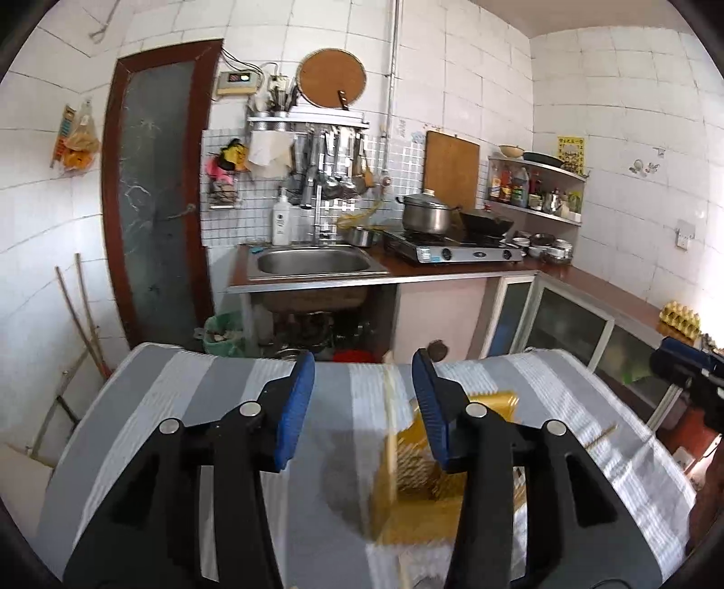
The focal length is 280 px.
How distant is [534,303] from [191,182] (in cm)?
194.0

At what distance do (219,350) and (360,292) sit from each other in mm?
660

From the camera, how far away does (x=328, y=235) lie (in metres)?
1.371

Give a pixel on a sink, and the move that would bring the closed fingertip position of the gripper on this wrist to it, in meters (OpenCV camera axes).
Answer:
(312, 263), offset (-0.190, -0.135, 0.950)

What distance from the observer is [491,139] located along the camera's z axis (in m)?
1.588

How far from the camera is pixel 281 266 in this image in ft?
3.421

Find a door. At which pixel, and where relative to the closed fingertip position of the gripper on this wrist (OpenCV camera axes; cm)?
[154, 204], offset (-105.3, -46.5, 95.1)

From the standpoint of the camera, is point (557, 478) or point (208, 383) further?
point (208, 383)

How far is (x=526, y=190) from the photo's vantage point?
1.569 metres

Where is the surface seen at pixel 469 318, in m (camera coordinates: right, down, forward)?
(0.556, 0.153, 1.358)

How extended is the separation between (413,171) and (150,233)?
1496 mm

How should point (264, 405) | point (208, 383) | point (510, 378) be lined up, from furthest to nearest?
point (510, 378) > point (208, 383) > point (264, 405)

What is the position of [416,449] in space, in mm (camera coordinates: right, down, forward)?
(52, 152, 231)

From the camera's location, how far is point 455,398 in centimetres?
8.2

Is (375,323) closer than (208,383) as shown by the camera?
No

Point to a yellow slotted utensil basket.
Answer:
[420,480]

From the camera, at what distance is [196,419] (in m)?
0.327

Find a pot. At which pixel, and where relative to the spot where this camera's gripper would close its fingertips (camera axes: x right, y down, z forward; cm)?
(427, 213), offset (29.4, -37.0, 105.8)

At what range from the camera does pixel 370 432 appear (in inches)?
14.27

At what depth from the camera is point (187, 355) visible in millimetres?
456

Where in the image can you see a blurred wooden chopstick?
(390, 430)

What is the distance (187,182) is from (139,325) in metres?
0.884
